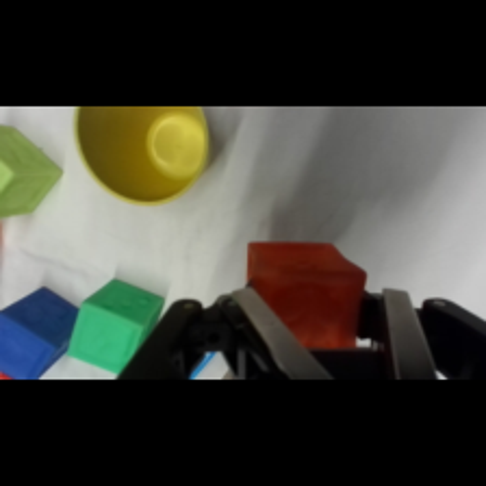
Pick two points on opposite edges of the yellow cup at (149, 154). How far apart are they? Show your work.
Actual size ≈ 9.7 cm
Edge pixels: (81, 154), (207, 154)
Size in pixels = 207 - 81 = 126 px
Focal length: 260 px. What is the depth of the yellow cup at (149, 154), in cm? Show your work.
Distance from the camera = focal length * actual size / size in pixels = 260 * 9.7 / 126 = 20.0 cm
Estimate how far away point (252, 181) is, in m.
0.231
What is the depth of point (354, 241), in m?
0.241
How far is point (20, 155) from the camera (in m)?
0.209
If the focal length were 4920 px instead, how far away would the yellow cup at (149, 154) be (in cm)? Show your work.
Distance from the camera = focal length * actual size / size in pixels = 4920 * 9.7 / 126 = 378.8 cm
